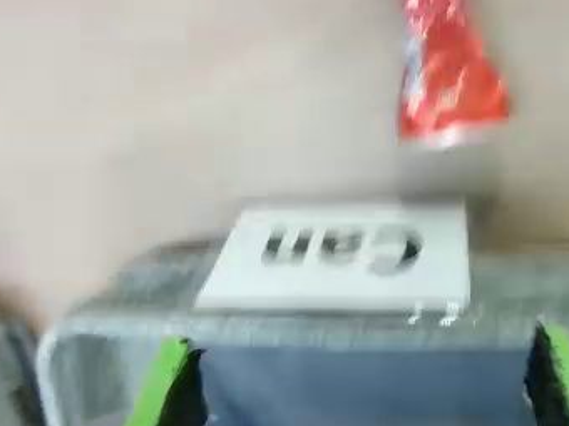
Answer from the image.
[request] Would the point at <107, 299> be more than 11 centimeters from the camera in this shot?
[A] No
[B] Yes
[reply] B
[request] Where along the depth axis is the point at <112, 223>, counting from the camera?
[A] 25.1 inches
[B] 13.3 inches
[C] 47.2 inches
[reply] B
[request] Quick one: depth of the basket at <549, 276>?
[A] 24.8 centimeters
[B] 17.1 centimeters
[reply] A
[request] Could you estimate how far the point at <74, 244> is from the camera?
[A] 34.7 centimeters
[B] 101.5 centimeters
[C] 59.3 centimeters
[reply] A
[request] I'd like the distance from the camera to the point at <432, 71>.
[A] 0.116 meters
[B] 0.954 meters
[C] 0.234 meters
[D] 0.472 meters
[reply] C
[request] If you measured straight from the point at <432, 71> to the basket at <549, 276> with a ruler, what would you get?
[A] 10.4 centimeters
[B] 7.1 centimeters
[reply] A
